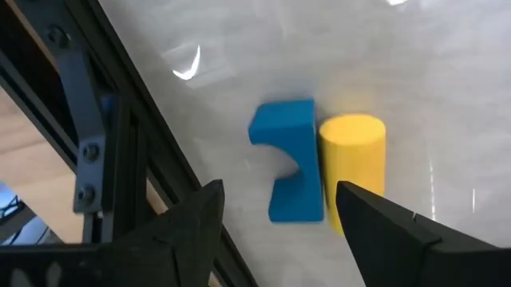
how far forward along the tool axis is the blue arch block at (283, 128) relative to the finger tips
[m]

0.027m

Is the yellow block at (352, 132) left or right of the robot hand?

right

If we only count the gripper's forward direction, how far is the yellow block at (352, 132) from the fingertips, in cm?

3.4cm

